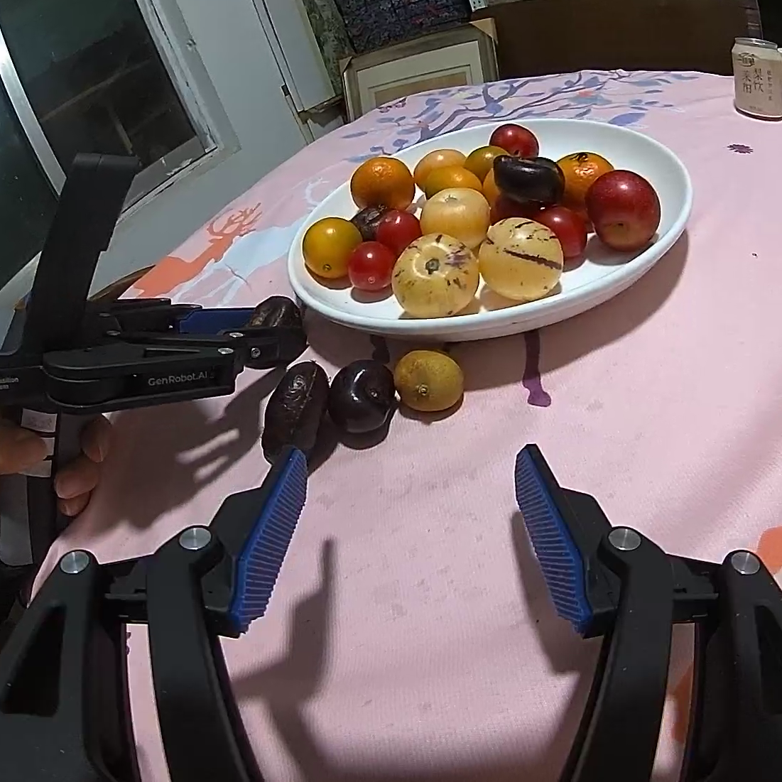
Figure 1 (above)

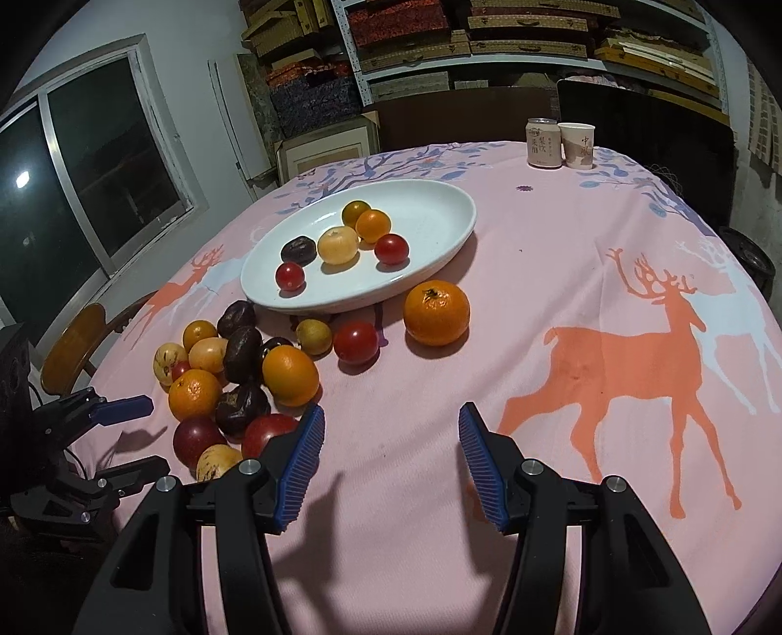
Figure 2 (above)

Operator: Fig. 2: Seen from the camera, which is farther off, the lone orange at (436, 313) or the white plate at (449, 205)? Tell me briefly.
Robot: Probably the white plate.
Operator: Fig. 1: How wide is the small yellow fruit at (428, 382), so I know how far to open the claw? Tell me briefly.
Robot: Around 2.8 cm, I'd say.
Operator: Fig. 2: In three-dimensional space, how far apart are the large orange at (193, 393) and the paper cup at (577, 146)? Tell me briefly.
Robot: Around 63.0 cm, point to point.
